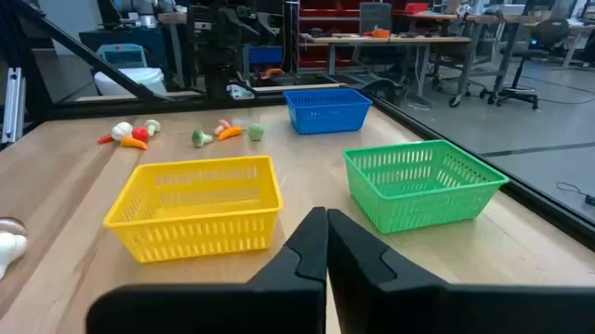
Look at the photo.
<question>If you cut the picture in two and binned the half without the yellow basket near [192, 219], which half, right or left, did you bin?</question>
<answer>right</answer>
<question>To move the yellow basket near [192, 219] toward the frame edge it is already nearest, should the wrist yaw right or left?</question>
<answer>right</answer>
